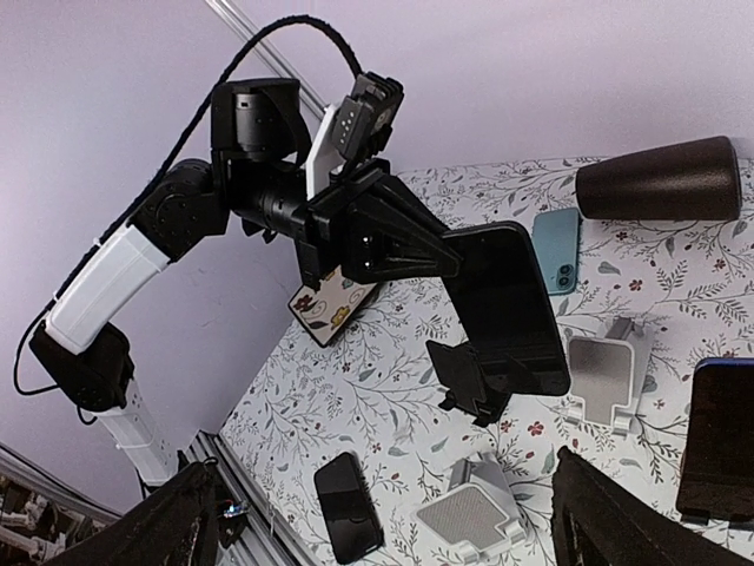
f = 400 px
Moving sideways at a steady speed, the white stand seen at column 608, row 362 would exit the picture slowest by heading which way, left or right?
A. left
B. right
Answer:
A
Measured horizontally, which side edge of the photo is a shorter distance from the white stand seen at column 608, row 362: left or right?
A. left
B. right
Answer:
B
